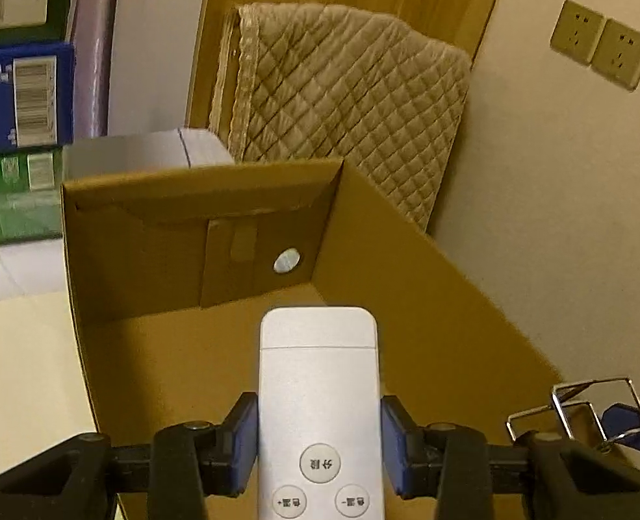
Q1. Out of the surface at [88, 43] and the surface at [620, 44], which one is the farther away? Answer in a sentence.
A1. That would be the surface at [88, 43].

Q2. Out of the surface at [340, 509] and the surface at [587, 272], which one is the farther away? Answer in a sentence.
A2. That would be the surface at [587, 272].

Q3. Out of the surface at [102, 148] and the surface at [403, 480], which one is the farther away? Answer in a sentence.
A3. That would be the surface at [102, 148].

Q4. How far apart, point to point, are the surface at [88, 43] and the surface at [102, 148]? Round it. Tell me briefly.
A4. Approximately 35in.

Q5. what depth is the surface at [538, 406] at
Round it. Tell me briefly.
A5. Roughly 9in from the viewpoint.

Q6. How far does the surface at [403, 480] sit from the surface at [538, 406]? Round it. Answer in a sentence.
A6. It comes to 7in.

